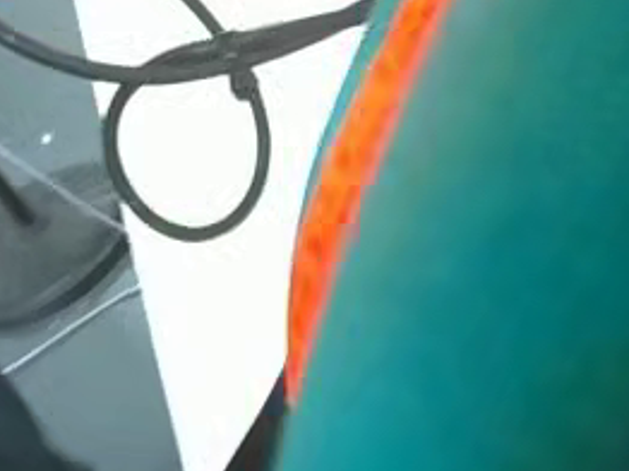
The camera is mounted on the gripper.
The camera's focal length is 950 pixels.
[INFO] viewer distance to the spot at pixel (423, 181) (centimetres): 5.1
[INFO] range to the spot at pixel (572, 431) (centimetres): 4.8
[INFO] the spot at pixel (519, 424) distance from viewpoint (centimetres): 4.8
